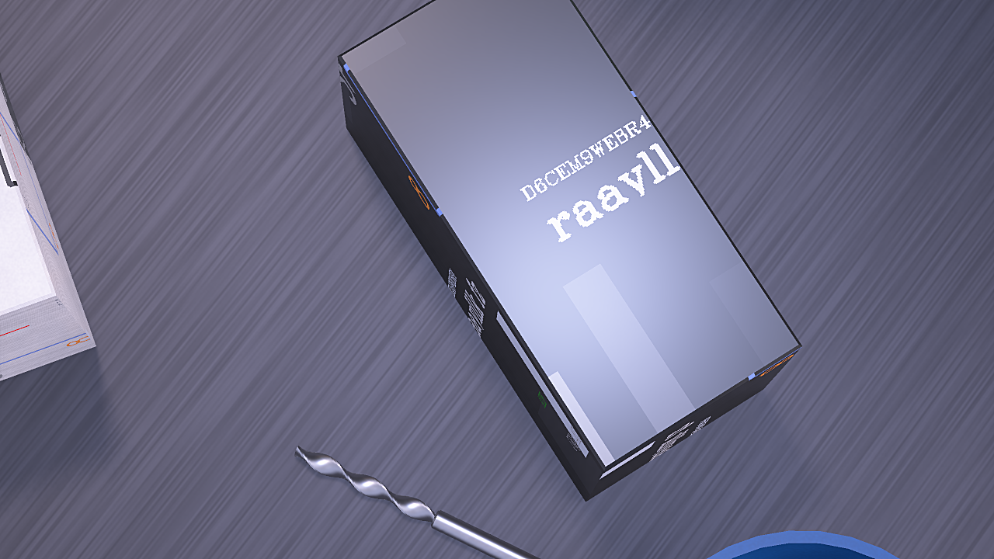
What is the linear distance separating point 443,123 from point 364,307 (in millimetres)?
82

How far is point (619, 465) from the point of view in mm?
601

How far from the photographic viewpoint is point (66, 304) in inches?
24.07

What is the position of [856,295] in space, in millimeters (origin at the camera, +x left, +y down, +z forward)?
(-102, 5, 672)

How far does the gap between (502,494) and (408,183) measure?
3.76 inches

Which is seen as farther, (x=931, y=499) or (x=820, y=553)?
(x=931, y=499)

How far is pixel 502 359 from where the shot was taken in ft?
2.123

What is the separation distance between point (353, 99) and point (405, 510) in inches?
4.53

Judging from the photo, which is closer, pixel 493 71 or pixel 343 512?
pixel 493 71

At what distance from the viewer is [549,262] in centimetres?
59.8

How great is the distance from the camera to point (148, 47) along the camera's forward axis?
2.234 ft

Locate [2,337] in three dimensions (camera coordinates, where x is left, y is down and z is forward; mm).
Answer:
(128, 15, 612)

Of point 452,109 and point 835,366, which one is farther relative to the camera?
point 835,366

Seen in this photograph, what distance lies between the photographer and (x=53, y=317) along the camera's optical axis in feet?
2.008

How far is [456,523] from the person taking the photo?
0.651 metres

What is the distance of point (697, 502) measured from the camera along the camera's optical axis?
2.163 feet

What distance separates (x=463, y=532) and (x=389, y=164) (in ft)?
0.341
